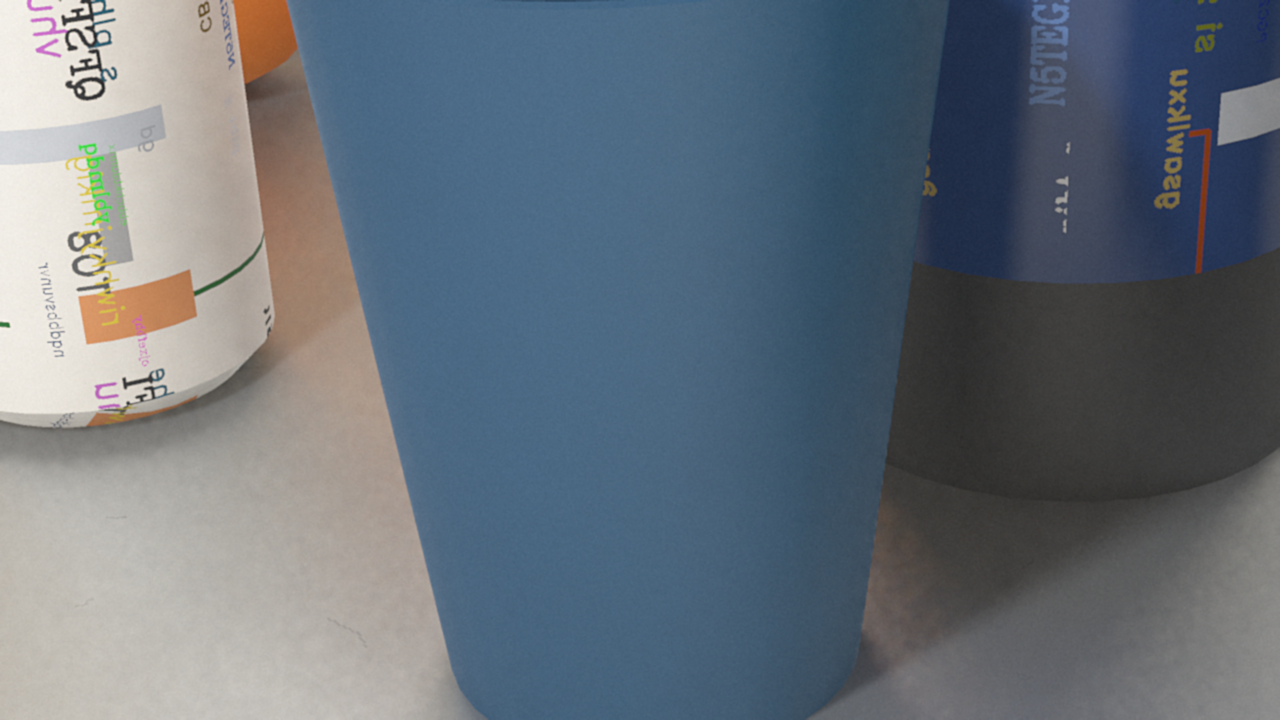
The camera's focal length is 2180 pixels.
Operator: What's the z-distance of the surface at x=577, y=709 from the camera? Tell me briefly.
Robot: I'd estimate 302 mm.
Operator: What's the z-distance of the surface at x=1167, y=24 from the camera? Tell me briefly.
Robot: I'd estimate 328 mm.
Operator: What's the z-distance of the surface at x=804, y=470 from the camera? Tell me briefly.
Robot: I'd estimate 286 mm.
Operator: What's the z-distance of the surface at x=656, y=395 from the camera? Tell me briefly.
Robot: I'd estimate 271 mm.
Operator: What's the z-distance of the surface at x=1077, y=478 from the camera? Tell me briefly.
Robot: I'd estimate 362 mm.
Operator: What's the z-distance of the surface at x=807, y=281 from the camera? Tell me briefly.
Robot: I'd estimate 270 mm.
Operator: what depth is the surface at x=627, y=314 at
Tell me briefly.
Robot: Somewhere near 265 mm.
